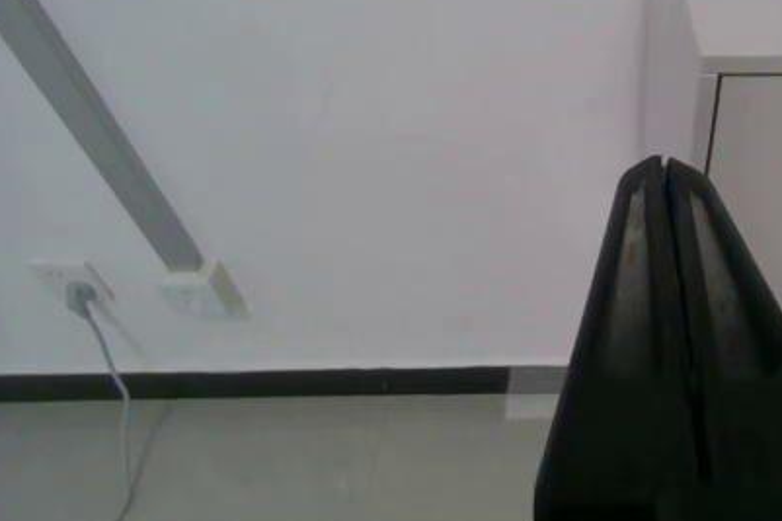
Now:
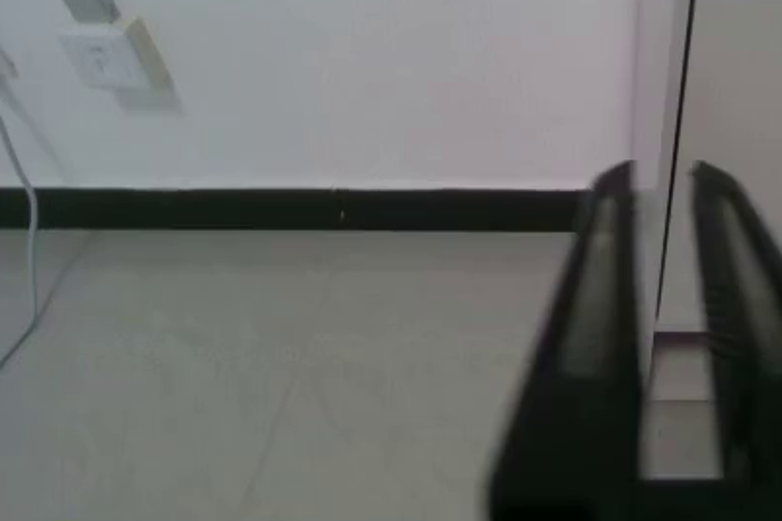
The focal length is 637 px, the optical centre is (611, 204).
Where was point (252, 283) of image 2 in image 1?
[313, 450]
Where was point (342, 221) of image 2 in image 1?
[385, 390]
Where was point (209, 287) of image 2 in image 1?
[277, 455]
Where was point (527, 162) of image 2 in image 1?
[543, 347]
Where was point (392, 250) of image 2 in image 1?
[429, 413]
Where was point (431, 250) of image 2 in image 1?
[462, 413]
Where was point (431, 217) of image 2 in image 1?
[461, 385]
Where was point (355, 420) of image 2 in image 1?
out of view
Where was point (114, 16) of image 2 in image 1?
[199, 263]
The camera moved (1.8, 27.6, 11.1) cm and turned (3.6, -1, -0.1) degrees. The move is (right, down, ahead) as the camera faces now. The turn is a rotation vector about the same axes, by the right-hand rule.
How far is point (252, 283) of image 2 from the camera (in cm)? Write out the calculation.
Same point in image 1: (313, 450)
Lens distortion: small
Corrected for the turn = (313, 450) rotated by (-3.6, 1, 0.1) degrees = (318, 494)
Parallax in y = 494 - 283 = 211 px
Pixels from centre = 494 - 204 = 290 px
Depth = (focal length * move down - pixels from centre * move ahead) / parallax = (637 * 27.6 - 290 * 11.1) / 211 = (17581.2 - 3219) / 211 = 14362.2 / 211 = 68.1 cm
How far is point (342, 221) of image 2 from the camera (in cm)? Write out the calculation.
Same point in image 1: (385, 390)
Lens distortion: small
Corrected for the turn = (385, 390) rotated by (-3.6, 1, 0.1) degrees = (393, 433)
Parallax in y = 433 - 221 = 212 px
Pixels from centre = 433 - 204 = 229 px
Depth = (focal length * move down - pixels from centre * move ahead) / parallax = (637 * 27.6 - 229 * 11.1) / 212 = (17581.2 - 2541.9) / 212 = 15039.3 / 212 = 70.9 cm
